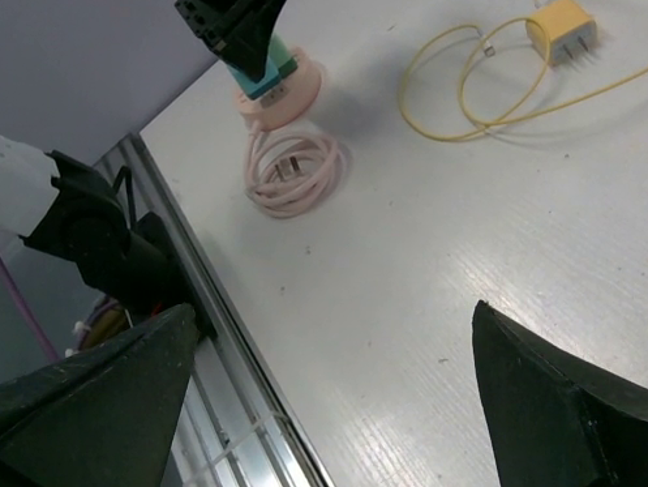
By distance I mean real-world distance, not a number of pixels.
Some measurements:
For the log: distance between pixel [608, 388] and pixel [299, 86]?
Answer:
51.0 cm.
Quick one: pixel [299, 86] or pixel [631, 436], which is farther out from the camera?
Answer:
Pixel [299, 86].
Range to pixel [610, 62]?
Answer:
40.0 cm.
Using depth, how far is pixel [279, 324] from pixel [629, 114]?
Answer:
31.6 cm.
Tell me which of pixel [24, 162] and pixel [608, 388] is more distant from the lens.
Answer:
Pixel [24, 162].
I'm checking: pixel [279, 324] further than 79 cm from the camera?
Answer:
No.
